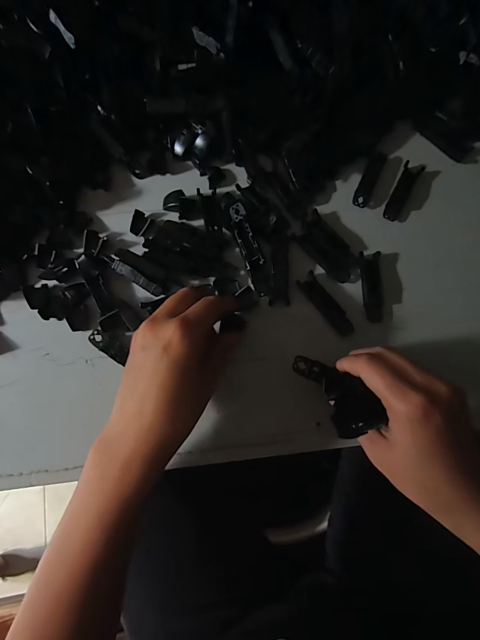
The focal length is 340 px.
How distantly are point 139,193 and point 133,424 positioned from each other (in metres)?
0.230

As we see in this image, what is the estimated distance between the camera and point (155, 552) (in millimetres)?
364

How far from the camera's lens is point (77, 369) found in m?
0.290

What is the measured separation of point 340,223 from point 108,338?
24.1 centimetres

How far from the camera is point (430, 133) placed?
13.55 inches

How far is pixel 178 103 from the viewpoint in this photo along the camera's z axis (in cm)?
32.6

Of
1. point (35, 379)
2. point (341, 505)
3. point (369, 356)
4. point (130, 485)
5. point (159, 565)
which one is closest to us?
point (130, 485)

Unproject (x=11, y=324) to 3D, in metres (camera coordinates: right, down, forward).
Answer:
(-0.203, 0.004, 0.299)

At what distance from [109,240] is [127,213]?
3.4cm

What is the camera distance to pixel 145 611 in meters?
0.355

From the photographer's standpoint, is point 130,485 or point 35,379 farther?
point 35,379

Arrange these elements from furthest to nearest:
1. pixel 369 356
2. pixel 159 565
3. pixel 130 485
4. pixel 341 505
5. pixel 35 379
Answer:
pixel 341 505 > pixel 159 565 > pixel 35 379 > pixel 369 356 > pixel 130 485

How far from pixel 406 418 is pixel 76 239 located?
1.034 ft

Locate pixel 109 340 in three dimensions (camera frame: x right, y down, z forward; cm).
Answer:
(-11.3, 1.7, 29.2)

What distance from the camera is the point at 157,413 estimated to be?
20.7 cm

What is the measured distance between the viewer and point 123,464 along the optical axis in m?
0.203

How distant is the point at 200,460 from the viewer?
0.894 ft

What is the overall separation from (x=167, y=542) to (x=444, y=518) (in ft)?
0.933

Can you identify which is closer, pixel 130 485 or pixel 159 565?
pixel 130 485

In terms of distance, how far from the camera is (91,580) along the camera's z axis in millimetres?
195

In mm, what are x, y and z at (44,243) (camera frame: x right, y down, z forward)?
(-179, -70, 307)

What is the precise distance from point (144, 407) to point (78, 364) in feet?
0.386

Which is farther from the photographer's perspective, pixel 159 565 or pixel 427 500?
pixel 159 565
